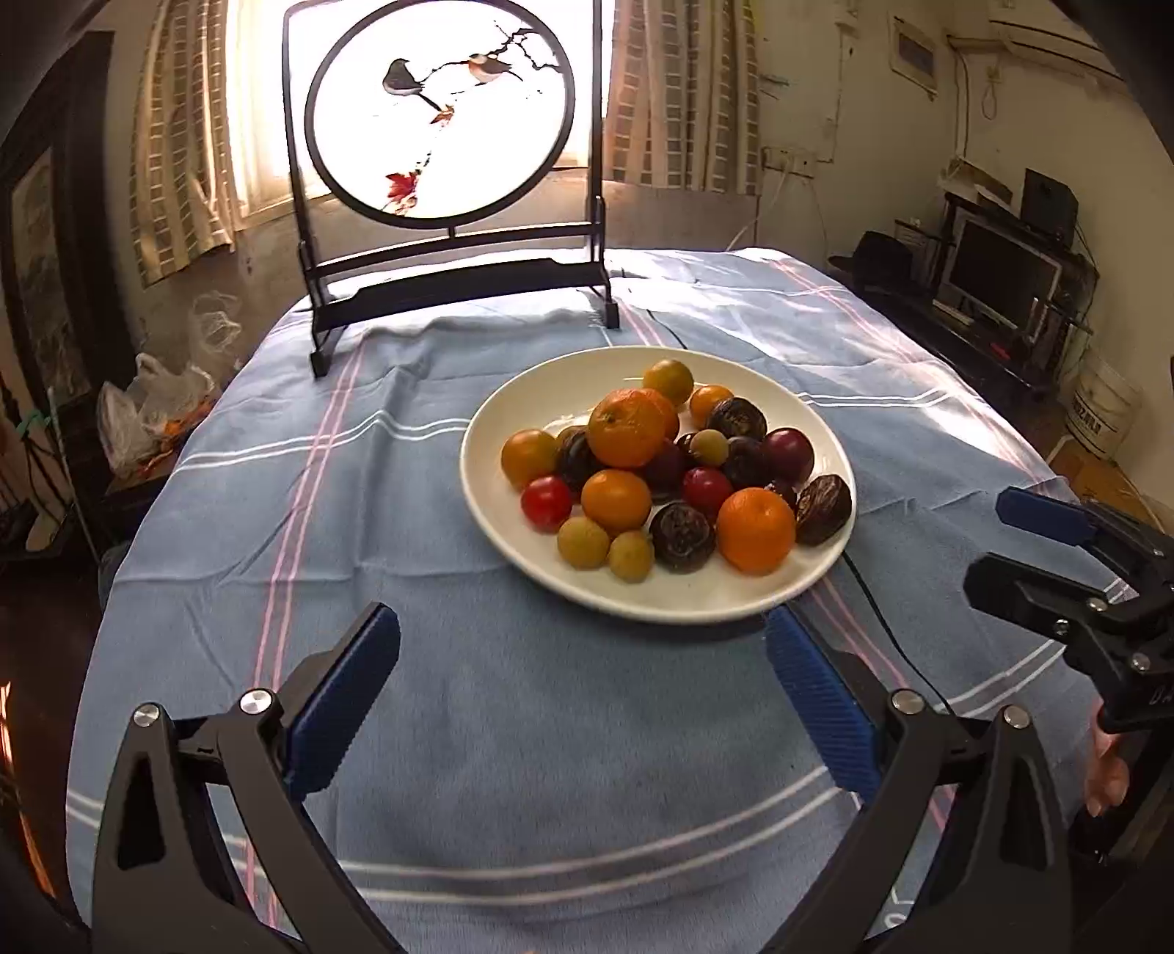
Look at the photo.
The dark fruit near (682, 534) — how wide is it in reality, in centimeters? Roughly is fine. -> 3 cm.
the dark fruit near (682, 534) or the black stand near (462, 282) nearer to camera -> The dark fruit.
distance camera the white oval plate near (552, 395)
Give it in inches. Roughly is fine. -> 14 in.
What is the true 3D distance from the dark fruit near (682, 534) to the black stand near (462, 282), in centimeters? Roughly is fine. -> 41 cm.
